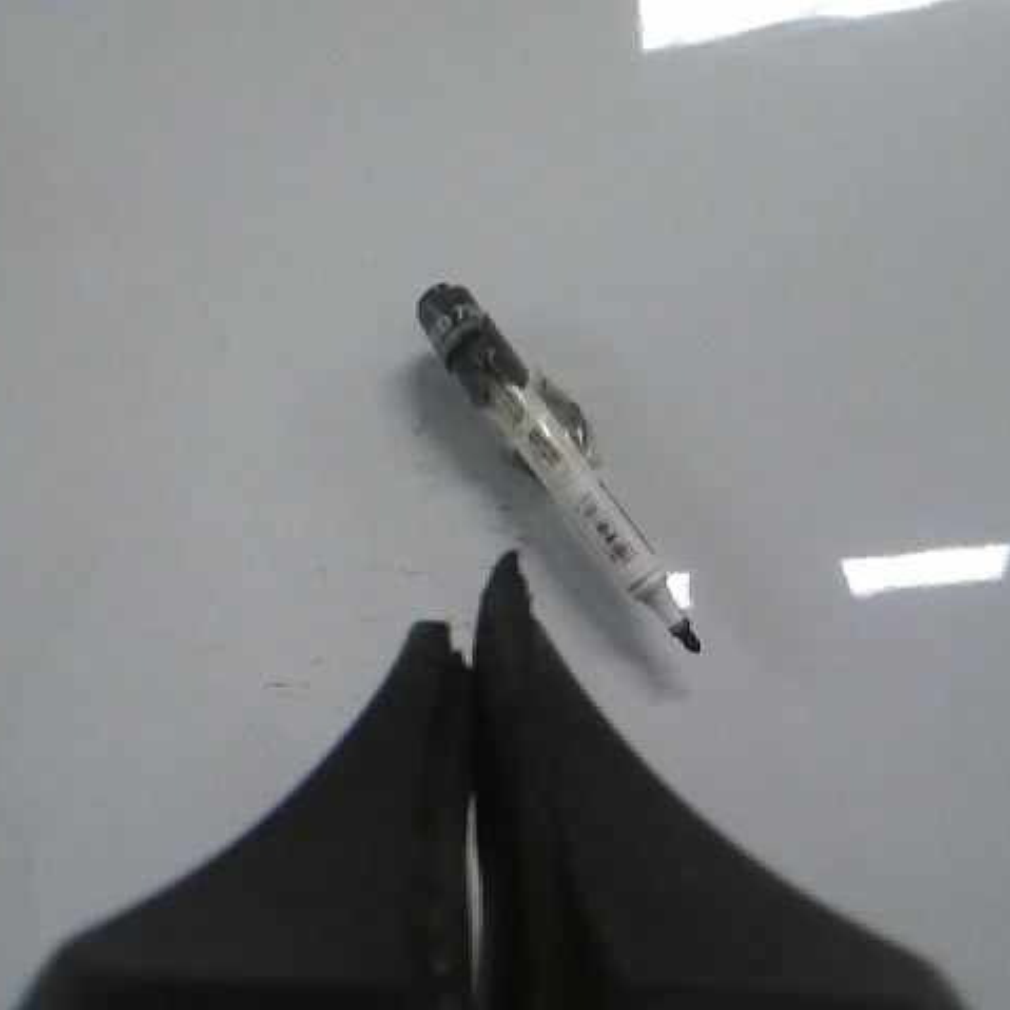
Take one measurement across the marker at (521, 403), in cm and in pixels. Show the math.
Real size ≈ 13.1 cm
Edge pixels: (427, 289), (688, 604)
Size in pixels = sqrt((688 - 427)^2 + (604 - 289)^2) = 409 px
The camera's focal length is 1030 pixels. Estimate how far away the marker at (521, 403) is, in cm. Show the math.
Distance from the camera = focal length * real size / size in pixels = 1030 * 13.1 / 409 = 33.0 cm
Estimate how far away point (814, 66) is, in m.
0.36
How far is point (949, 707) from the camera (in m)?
0.31
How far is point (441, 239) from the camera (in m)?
0.37
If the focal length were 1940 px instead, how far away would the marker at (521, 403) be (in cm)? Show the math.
Distance from the camera = focal length * real size / size in pixels = 1940 * 13.1 / 409 = 62.1 cm
